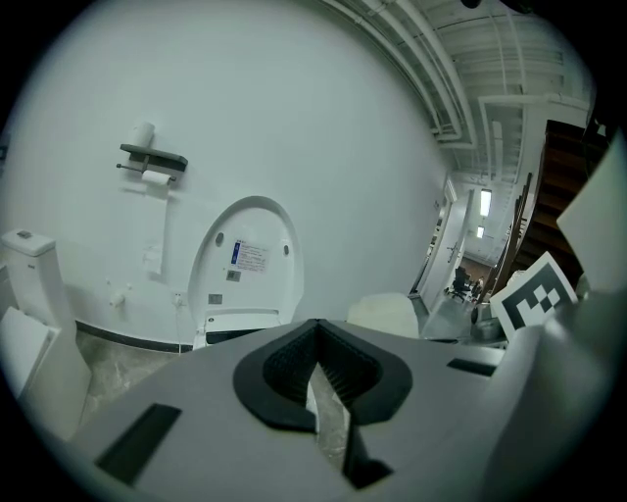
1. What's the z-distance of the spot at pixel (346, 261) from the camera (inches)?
41.4
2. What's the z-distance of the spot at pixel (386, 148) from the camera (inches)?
36.3
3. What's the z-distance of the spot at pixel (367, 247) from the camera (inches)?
44.3
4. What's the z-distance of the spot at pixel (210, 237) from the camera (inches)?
16.6
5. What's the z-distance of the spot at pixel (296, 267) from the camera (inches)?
24.0
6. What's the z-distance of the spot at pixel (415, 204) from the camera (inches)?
52.8
